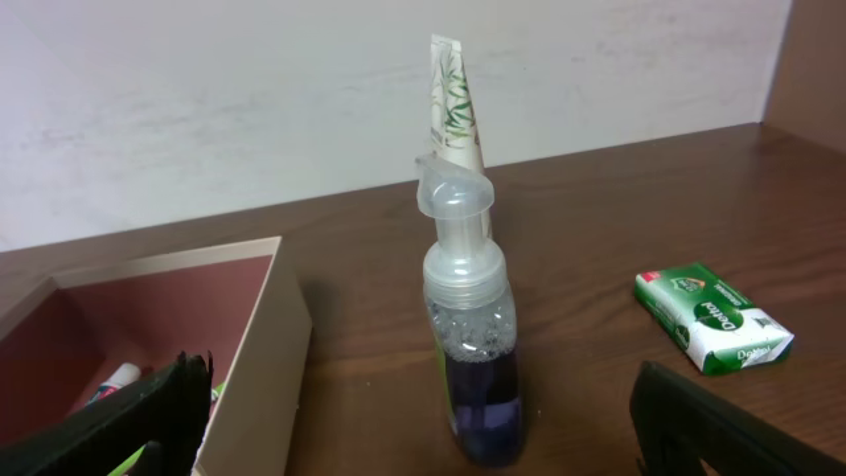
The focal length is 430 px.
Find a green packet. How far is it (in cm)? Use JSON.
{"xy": [727, 335], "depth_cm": 27.3}
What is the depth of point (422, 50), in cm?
51.7
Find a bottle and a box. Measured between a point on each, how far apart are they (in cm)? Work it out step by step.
Bottle: at (465, 278), depth ≈ 19.3 cm
Box: at (204, 299), depth ≈ 35.1 cm
Offset across the image ≈ 20.0 cm
Depth offset = 35.1 - 19.3 = 15.8 cm
Straight-line distance = sqrt(offset across the image^2 + depth offset^2) = sqrt(20.0^2 + 15.8^2) = 25.5 cm
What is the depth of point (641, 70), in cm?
56.3
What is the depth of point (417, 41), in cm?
51.0
